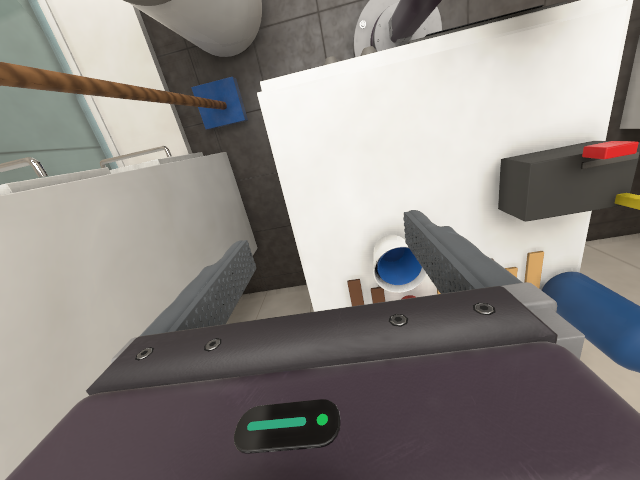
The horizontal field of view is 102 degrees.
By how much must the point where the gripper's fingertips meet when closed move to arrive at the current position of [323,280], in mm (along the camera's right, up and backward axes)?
(4, -93, -419)

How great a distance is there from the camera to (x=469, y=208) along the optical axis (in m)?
0.525

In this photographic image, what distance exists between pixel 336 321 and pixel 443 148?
50.9 centimetres

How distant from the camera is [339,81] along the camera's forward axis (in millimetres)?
449

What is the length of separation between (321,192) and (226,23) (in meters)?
0.810

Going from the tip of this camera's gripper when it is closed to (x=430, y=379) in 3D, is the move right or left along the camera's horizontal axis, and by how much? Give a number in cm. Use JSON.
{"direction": "right", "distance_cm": 1.7}

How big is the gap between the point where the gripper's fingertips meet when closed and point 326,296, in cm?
45.6

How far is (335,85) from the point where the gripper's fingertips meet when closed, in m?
0.380

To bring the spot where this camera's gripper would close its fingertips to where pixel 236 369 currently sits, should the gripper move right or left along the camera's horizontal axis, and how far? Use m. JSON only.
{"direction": "left", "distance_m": 0.024}

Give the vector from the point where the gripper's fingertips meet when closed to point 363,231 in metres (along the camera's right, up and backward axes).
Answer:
(0.089, 0.019, -0.368)

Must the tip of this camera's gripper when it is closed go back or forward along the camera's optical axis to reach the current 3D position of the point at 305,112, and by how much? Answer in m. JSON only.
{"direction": "forward", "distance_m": 0.284}

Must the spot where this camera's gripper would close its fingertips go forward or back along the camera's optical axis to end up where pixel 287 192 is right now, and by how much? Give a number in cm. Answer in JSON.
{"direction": "forward", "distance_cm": 34.2}

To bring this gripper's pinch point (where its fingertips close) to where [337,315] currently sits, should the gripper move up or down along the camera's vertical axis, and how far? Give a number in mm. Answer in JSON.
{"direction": "down", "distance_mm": 20}

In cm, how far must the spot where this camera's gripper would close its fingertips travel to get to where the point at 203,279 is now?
8.4

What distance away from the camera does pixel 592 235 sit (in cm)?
140.9

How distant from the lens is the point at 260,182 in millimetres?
1375

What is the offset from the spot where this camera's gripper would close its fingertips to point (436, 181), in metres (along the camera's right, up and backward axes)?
(0.224, 0.116, -0.321)

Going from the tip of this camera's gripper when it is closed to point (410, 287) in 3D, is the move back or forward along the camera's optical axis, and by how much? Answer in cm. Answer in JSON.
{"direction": "forward", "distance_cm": 31.7}

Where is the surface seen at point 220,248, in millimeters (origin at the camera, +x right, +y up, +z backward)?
(-420, -36, -1094)

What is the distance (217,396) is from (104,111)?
1680mm
